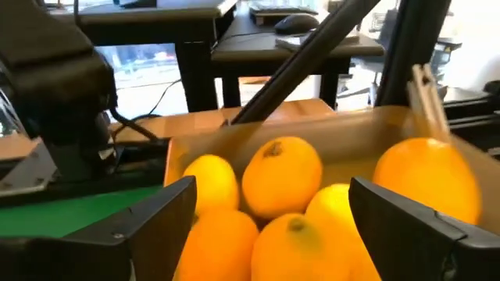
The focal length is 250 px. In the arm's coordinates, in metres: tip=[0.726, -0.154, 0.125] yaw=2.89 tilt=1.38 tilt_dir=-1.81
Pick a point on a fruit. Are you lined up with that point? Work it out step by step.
Fruit: at (282, 176)
Where the gripper would land if lowered straight down: (276, 258)
Error right in the picture ≈ 0.010 m
Error up in the picture ≈ 0.073 m
Picture right, in the arm's axes = (cos(yaw), sin(yaw)) = (cos(2.89), sin(2.89)) = (-0.969, 0.249)
Picture up, in the arm's axes = (-sin(yaw), cos(yaw)) = (-0.249, -0.969)
Move = error right × picture right + error up × picture up = 0.010 × (-0.969, 0.249) + 0.073 × (-0.249, -0.969) = (-0.028, -0.068) m
Goal = tip + move = (0.726, -0.154) + (-0.028, -0.068) = (0.698, -0.222) m
Length of the move = √((-0.028)² + (-0.068)²) = 0.074 m
Lined up (within 0.02 m)? 0.074 ≥ 0.02, so no
